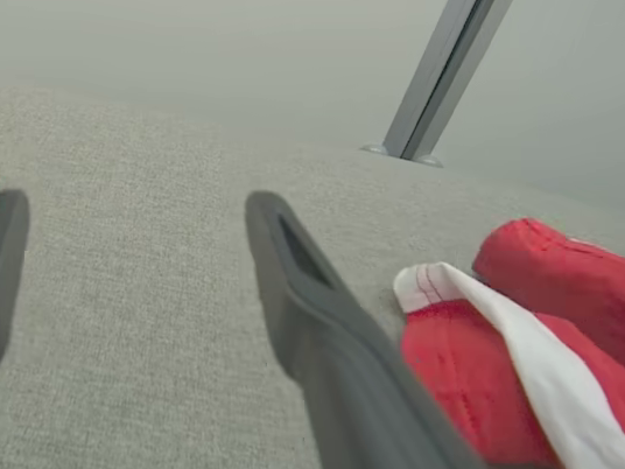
Is it point (6, 155) or point (205, 44) that's farther from the camera?
=> point (205, 44)
dist point (265, 93) to point (416, 2)? Give it in centimetres.
=> 19.2
Say the depth of point (265, 93). Give it in centimetres.
=> 69.2
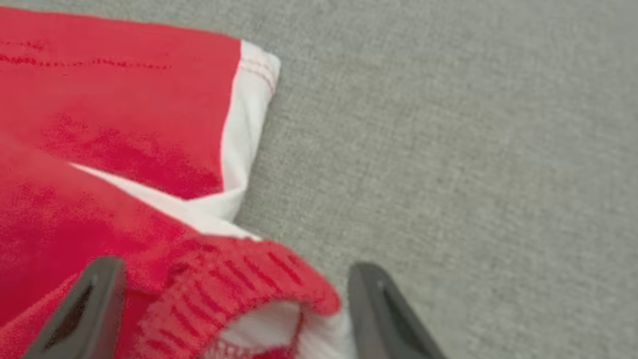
Is it point (485, 45) or point (320, 230) that's farther from the camera?
=> point (485, 45)
dist point (20, 44) to point (122, 212)? Give it in centimetres.
=> 8.5
Say the depth of point (122, 212). Give it in centimetres.
=> 11.5
